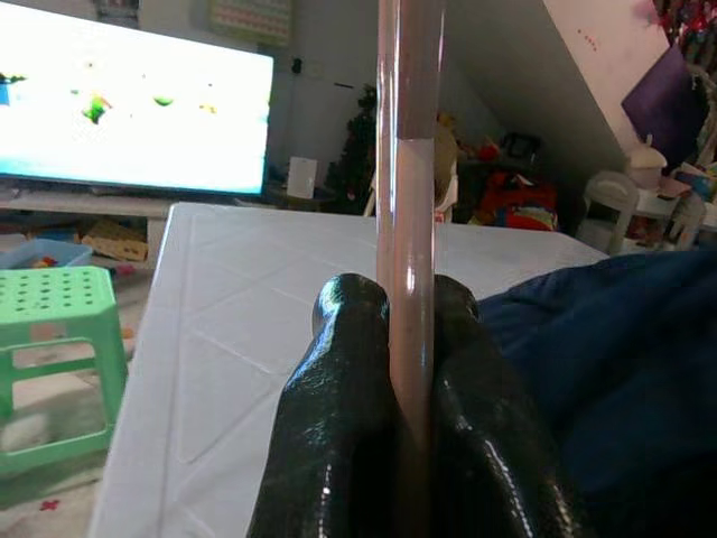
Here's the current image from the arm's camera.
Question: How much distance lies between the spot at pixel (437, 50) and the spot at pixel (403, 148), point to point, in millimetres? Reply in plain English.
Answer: From the spot at pixel (437, 50) to the spot at pixel (403, 148) it is 17 millimetres.

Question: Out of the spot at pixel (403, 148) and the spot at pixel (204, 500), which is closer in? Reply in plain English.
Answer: Of the spot at pixel (403, 148) and the spot at pixel (204, 500), the shallower in depth is the spot at pixel (403, 148).

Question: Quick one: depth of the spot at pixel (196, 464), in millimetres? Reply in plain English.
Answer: The picture puts the spot at pixel (196, 464) at a depth of 229 millimetres.

